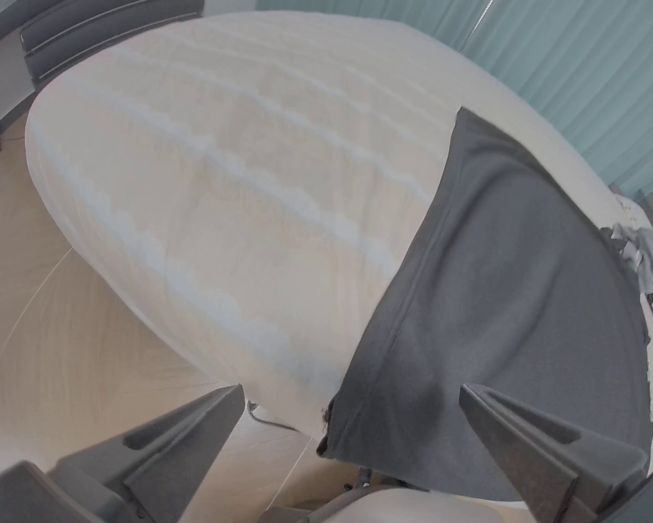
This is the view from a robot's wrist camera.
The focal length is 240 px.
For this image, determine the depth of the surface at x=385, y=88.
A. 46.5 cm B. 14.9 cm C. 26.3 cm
C. 26.3 cm
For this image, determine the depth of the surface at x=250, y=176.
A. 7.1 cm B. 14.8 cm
B. 14.8 cm
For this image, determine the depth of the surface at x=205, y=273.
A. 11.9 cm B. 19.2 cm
A. 11.9 cm
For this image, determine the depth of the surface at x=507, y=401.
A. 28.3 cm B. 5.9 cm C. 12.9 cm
B. 5.9 cm
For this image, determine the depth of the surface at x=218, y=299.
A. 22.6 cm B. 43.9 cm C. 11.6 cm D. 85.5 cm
C. 11.6 cm
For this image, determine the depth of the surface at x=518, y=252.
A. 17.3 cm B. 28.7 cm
A. 17.3 cm
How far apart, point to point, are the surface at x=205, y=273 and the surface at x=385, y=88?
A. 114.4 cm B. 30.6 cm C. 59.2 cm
B. 30.6 cm
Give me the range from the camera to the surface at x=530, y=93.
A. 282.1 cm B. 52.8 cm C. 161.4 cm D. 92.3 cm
D. 92.3 cm
